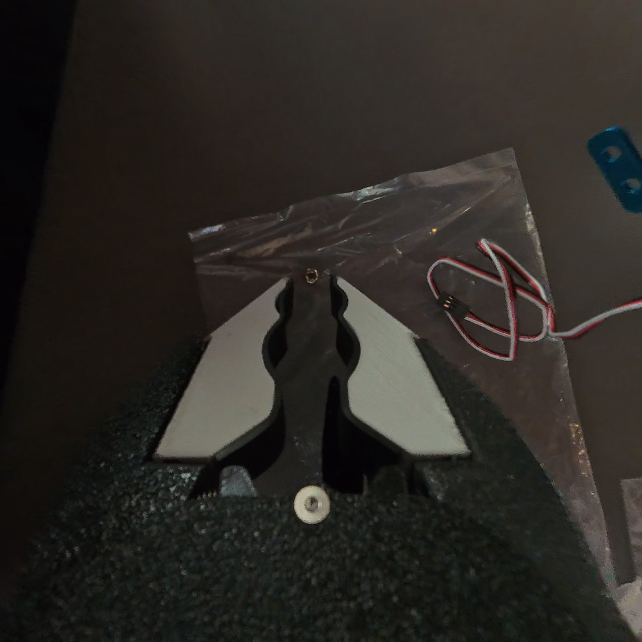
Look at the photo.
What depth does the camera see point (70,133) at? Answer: 6.4 inches
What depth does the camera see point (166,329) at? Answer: 6.4 inches
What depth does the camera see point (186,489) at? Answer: 2.3 inches
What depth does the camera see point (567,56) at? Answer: 6.0 inches
